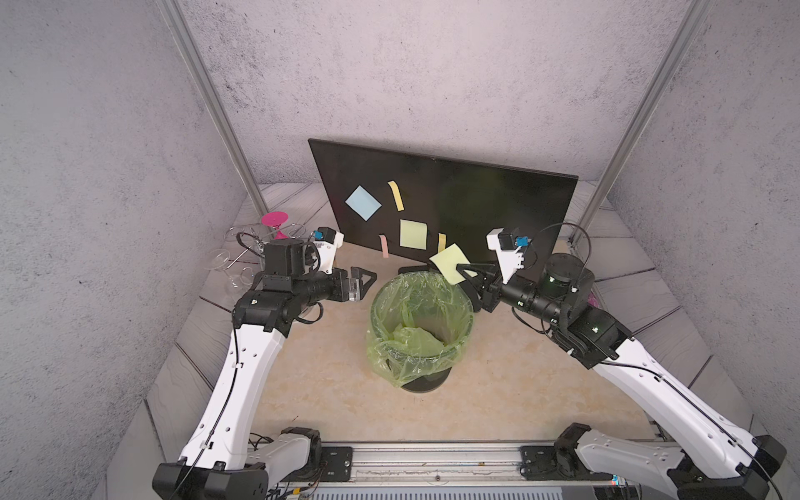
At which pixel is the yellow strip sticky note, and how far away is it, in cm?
(399, 203), 77.2 cm
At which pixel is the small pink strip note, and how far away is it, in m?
(385, 248), 0.932 m
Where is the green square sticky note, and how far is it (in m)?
(413, 234), 0.829 m
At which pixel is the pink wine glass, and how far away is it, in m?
(276, 218), 0.910 m
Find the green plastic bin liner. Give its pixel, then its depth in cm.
(421, 321), 88.3 cm
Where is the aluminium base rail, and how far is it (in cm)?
(345, 464), 74.0 cm
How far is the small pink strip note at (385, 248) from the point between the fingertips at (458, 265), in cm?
35.4
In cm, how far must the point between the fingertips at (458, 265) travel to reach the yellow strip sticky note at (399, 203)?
24.2
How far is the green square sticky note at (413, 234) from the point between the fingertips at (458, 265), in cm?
23.5
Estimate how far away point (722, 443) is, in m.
0.39
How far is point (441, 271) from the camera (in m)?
0.66
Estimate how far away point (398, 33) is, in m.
0.76
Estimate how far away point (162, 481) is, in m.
0.36
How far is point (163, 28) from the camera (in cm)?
70.6
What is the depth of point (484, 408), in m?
0.84
